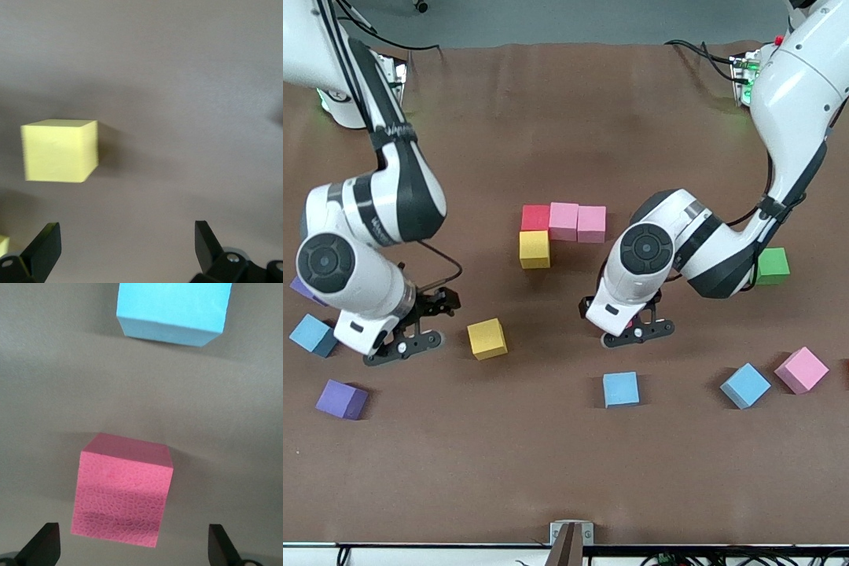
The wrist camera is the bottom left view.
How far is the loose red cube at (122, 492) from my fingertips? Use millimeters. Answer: About 31 mm.
